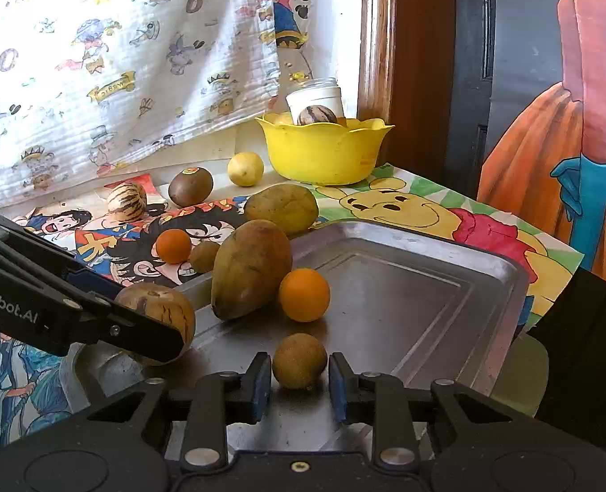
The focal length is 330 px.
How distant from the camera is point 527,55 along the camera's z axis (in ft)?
1.551

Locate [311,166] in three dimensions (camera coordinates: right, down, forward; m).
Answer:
(0.012, -0.112, 0.462)

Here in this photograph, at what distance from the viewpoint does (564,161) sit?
19.08 inches

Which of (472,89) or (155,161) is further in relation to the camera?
(472,89)

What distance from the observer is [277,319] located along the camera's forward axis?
21.1cm

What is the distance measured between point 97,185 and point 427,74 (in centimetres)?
63.1

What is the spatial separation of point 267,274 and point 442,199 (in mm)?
353

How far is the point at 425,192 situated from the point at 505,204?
11.07 inches

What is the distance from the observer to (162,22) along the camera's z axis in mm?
366

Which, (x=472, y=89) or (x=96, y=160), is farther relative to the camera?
(x=472, y=89)

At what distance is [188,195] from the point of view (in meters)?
0.395

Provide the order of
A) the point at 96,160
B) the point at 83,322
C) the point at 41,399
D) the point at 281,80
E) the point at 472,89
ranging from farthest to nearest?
1. the point at 472,89
2. the point at 281,80
3. the point at 96,160
4. the point at 41,399
5. the point at 83,322

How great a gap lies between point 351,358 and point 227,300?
0.083 meters

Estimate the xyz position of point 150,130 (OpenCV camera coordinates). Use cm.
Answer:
(-22.7, -17.9, 44.7)

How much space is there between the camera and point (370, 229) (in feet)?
1.067

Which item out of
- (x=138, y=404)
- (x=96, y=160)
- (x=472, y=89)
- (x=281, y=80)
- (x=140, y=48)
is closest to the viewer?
(x=138, y=404)

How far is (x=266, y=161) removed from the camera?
1.985 ft

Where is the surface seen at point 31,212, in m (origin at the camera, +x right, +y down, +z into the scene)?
(-0.411, -0.065, 0.381)

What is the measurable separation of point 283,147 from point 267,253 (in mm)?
290

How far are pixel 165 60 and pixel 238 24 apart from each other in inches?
5.26

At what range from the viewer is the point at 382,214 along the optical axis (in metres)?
0.409

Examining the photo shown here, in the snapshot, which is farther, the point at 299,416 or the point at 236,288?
the point at 236,288

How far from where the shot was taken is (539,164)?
533 millimetres
